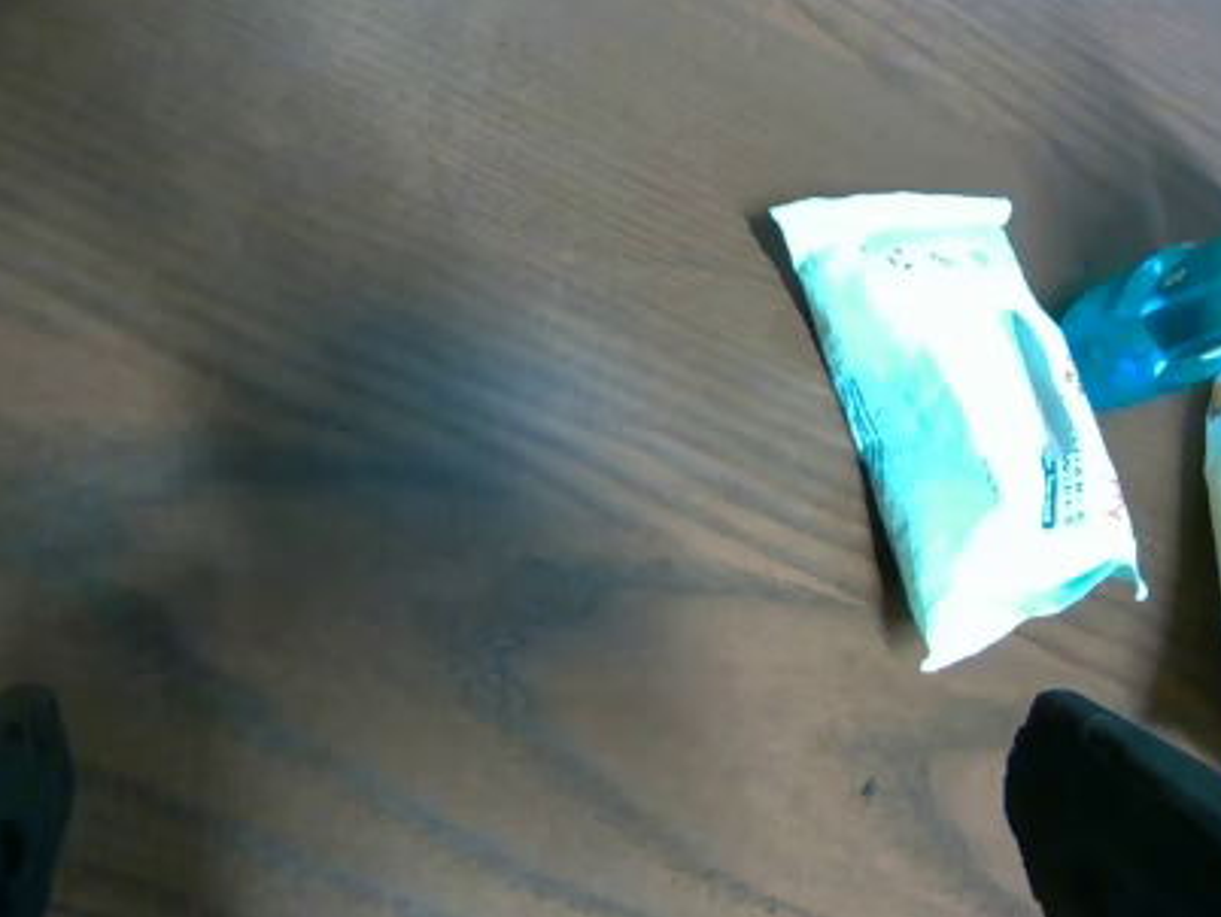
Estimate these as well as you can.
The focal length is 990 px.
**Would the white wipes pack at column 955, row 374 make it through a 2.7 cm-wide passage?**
No.

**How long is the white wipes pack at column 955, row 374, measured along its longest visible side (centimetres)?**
Approximately 11.5 cm.

